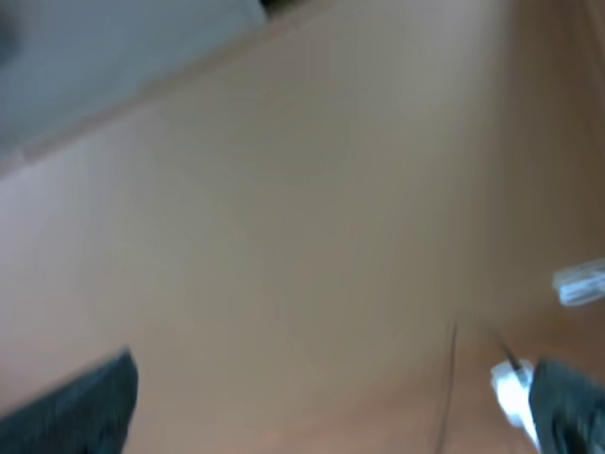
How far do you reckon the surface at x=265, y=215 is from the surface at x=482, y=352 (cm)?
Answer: 51.3 cm.
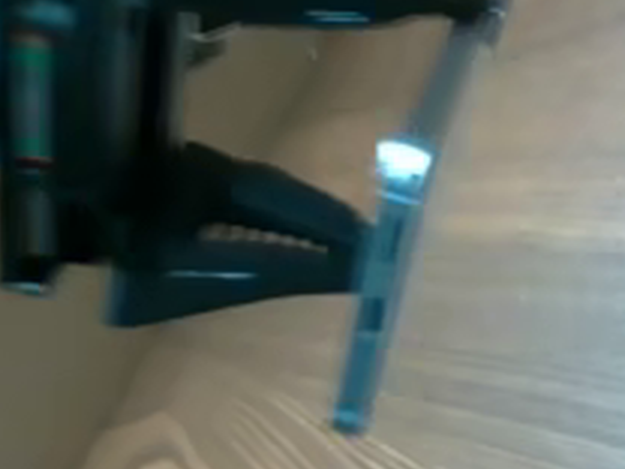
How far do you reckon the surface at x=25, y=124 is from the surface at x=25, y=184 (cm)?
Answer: 1.6 cm.
